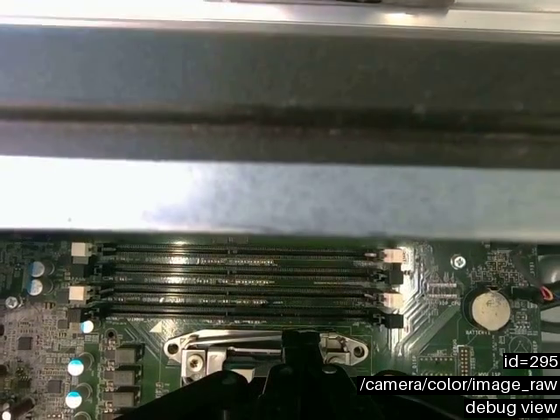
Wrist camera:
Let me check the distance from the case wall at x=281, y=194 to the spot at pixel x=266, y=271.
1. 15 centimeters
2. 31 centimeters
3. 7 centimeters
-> 1
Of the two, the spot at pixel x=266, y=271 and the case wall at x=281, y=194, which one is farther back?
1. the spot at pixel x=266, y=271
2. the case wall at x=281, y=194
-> 1
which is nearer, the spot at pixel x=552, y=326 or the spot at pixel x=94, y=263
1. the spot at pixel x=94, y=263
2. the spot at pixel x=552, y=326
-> 1
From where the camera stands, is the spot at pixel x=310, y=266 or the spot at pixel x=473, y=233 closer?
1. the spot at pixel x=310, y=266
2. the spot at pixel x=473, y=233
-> 2
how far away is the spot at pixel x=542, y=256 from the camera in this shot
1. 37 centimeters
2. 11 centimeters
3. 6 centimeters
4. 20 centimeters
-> 4
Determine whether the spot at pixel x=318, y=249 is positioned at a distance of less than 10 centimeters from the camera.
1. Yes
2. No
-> 2
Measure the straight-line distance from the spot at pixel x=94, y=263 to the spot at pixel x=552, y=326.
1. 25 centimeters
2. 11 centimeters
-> 1
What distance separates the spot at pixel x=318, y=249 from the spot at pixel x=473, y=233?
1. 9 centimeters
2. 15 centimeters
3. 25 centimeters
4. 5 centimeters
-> 2
